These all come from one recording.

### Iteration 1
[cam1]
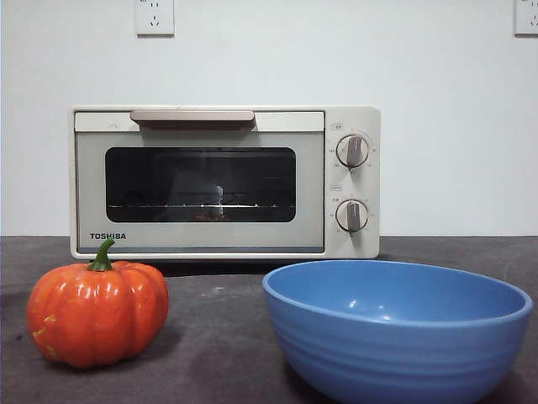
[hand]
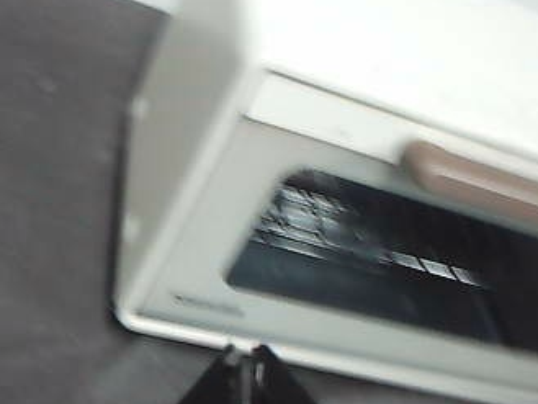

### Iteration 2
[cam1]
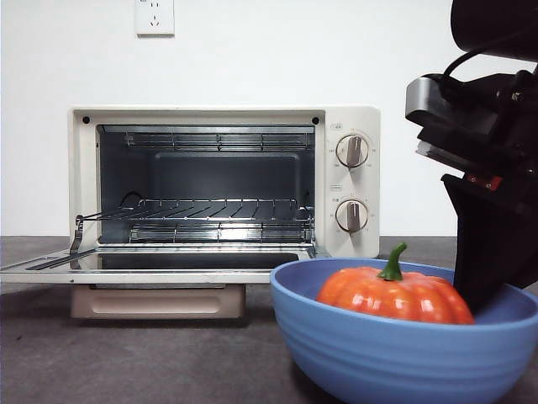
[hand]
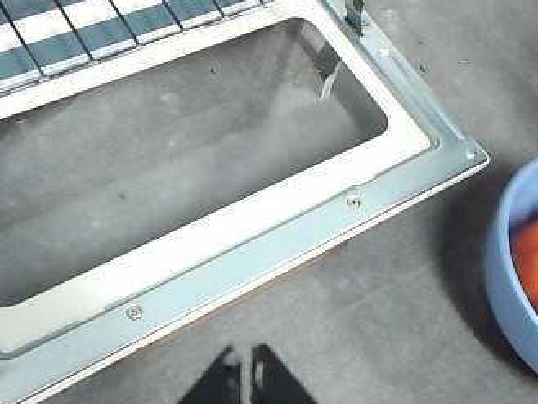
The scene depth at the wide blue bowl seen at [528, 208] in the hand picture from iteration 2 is 41.5 centimetres.
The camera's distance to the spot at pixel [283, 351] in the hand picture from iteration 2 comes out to 36.5 centimetres.
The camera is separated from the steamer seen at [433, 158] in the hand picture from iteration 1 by 31.8 centimetres.
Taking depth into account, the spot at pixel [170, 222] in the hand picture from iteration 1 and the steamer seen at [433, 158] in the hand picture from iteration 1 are 12.4 centimetres apart.
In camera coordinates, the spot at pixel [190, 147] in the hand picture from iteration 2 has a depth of 40.9 centimetres.
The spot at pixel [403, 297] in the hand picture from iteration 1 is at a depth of 52.3 centimetres.
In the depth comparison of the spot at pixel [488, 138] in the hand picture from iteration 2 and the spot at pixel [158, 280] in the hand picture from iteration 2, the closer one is the spot at pixel [158, 280] in the hand picture from iteration 2.
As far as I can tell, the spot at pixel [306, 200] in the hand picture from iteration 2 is 36.2 centimetres from the camera.
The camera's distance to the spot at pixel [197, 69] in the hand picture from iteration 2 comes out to 43.8 centimetres.
